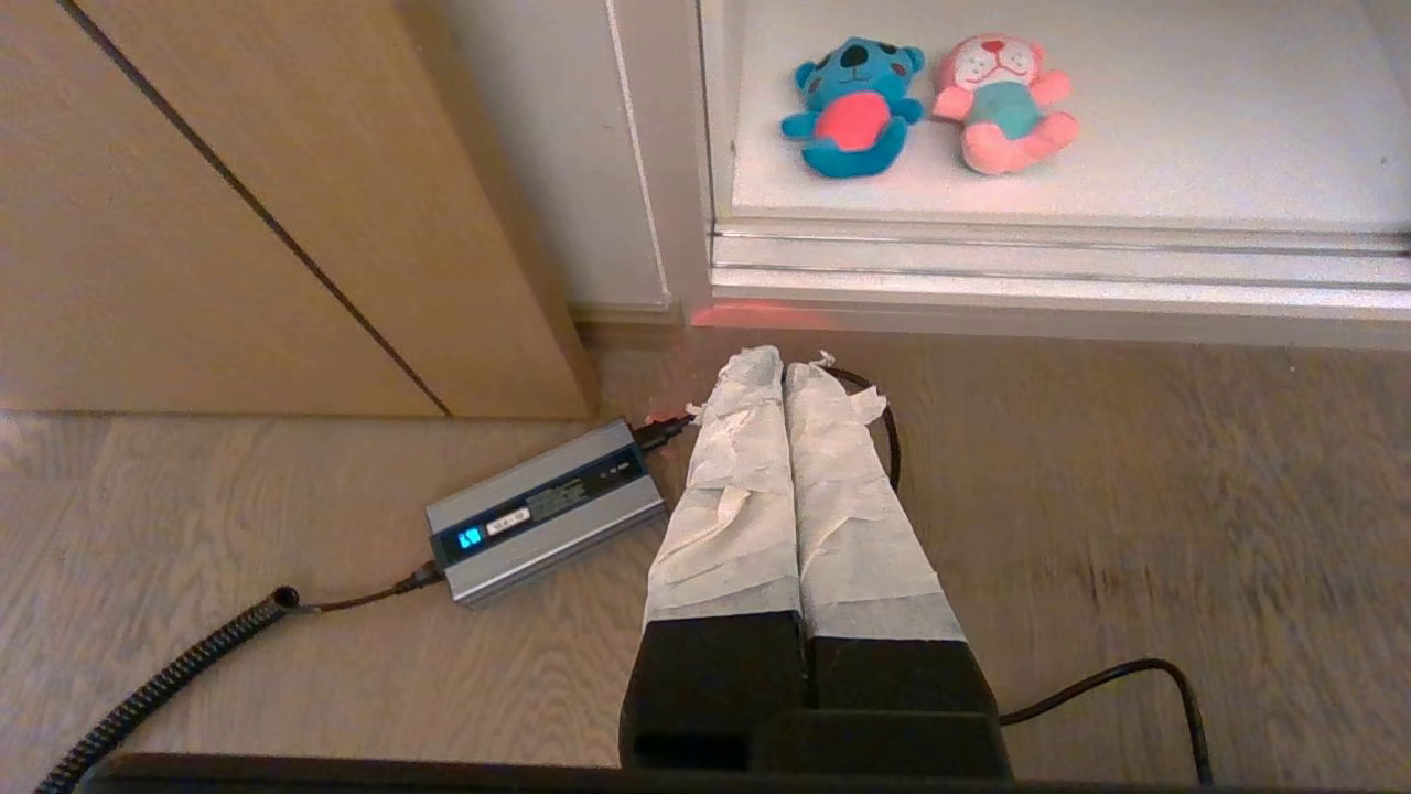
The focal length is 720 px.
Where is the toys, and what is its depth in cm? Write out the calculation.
Pixel: (853, 107)
Edges: (804, 100), (917, 120)
Apparent size = sqrt((917 - 804)^2 + (120 - 100)^2) = 115 px
True size ≈ 13.2 cm
Distance from the camera = focal length * true size / apparent size = 720 * 13.2 / 115 = 82.6 cm
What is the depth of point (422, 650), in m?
0.717
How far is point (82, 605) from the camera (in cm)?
76.1
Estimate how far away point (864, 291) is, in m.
0.789
